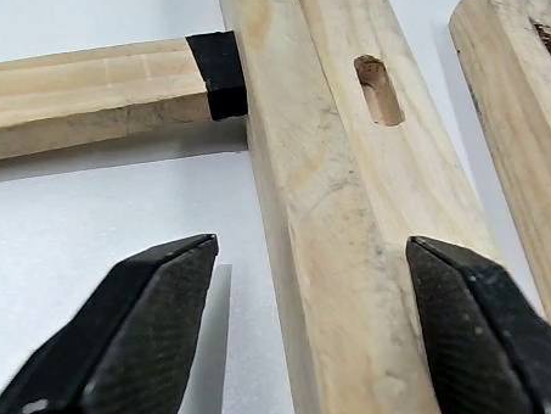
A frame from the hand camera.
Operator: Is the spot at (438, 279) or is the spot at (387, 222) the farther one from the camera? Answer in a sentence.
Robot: My answer is the spot at (387, 222).
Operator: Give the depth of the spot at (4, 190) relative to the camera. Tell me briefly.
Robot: Roughly 11.6 cm.
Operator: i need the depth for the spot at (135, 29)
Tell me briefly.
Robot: About 15.4 cm.
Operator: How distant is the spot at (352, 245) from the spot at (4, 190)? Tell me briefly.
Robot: Roughly 10.1 cm.
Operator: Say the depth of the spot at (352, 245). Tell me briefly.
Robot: Around 8.1 cm.
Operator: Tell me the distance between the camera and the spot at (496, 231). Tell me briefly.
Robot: 12.2 cm.
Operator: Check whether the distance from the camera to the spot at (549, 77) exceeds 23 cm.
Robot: nope
